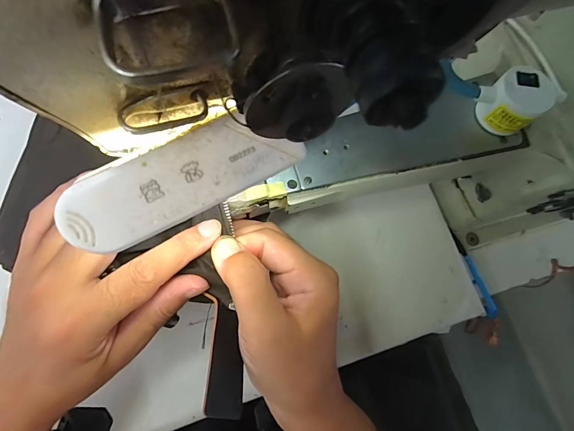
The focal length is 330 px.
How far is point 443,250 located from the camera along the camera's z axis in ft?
1.15

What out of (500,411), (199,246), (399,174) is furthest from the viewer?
(500,411)

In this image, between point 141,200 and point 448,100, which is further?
point 448,100

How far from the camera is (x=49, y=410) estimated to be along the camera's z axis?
19.7 centimetres

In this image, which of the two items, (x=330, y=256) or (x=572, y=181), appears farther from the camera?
(x=330, y=256)

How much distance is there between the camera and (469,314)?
0.34 m

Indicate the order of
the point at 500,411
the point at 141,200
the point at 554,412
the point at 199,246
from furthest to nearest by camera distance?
the point at 500,411
the point at 554,412
the point at 199,246
the point at 141,200

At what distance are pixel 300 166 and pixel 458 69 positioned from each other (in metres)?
0.19

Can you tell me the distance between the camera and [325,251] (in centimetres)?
35.2

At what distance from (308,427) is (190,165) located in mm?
177

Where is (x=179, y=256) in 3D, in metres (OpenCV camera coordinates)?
(-0.060, 0.023, 0.187)

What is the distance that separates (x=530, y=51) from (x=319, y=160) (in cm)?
18.2

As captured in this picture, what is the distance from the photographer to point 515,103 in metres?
0.22

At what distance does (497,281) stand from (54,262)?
0.42 meters

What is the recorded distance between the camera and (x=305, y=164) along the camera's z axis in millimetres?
228

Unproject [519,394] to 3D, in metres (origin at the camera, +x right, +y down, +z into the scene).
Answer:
(0.403, 0.311, 0.579)

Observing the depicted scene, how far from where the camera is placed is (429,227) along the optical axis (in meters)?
0.36

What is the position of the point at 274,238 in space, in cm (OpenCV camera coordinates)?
(-0.8, 1.5, 21.0)

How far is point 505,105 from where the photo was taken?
22.0 centimetres

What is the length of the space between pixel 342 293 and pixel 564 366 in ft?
1.57

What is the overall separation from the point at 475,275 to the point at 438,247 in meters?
0.05

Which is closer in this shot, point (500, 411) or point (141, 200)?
point (141, 200)

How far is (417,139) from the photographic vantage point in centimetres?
24.1
